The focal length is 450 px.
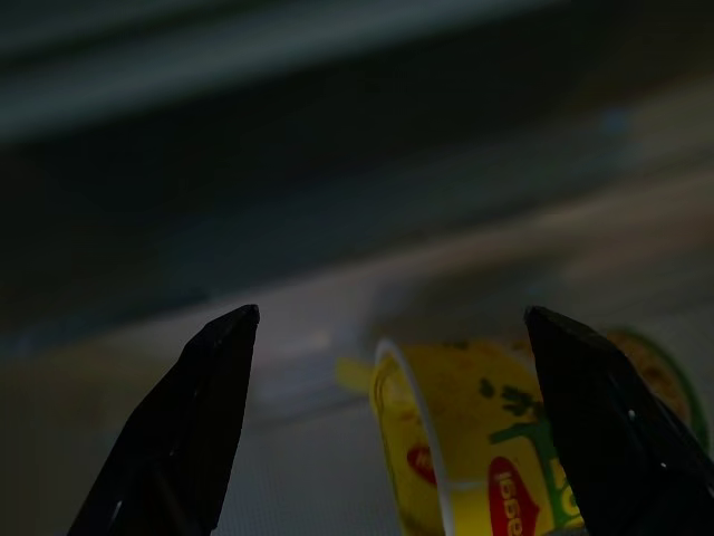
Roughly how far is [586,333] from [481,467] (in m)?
0.049

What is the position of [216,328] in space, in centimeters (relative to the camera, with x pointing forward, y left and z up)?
(8.8, 2.7, -1.2)

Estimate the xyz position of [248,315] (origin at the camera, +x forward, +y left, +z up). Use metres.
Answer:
(0.101, 0.025, -0.011)

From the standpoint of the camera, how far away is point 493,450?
11.8 centimetres

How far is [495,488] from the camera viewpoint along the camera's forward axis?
117mm

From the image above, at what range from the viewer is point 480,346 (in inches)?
5.65

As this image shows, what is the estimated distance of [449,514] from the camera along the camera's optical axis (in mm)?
111

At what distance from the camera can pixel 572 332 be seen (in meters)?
0.089

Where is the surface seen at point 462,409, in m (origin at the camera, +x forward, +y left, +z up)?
(0.125, -0.030, -0.039)

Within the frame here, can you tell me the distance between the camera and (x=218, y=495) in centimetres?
7.9

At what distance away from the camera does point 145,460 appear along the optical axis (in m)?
0.063

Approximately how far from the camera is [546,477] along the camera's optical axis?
0.114 metres

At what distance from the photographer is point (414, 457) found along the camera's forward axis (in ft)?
0.470
